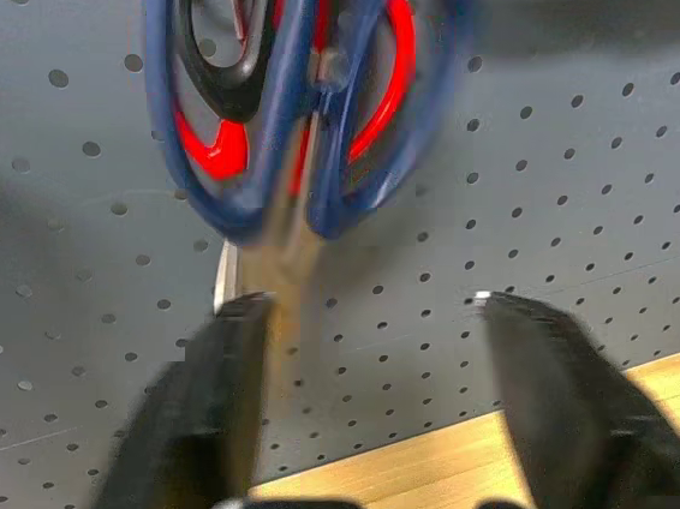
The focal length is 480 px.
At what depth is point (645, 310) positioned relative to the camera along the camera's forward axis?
0.296 m

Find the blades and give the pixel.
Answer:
[281, 259]

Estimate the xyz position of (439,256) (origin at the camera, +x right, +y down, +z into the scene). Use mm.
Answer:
(48, 1, 231)

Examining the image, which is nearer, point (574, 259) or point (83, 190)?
point (83, 190)

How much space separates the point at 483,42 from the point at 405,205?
0.233 ft

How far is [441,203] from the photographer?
0.704 ft

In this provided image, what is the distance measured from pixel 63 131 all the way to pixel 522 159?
0.603 feet

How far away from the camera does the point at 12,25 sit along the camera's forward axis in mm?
143

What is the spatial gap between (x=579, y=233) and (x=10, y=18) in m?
0.254

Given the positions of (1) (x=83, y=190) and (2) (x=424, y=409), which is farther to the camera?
(2) (x=424, y=409)

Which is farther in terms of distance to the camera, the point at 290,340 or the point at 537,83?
the point at 290,340

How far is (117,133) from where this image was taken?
0.166 m

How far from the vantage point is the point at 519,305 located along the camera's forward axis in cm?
9.6

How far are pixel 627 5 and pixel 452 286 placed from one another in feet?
0.458

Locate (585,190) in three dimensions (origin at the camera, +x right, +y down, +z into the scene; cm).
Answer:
(12.0, -3.1, 23.1)

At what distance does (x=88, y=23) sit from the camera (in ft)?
0.483

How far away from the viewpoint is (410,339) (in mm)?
258

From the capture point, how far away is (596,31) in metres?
0.188
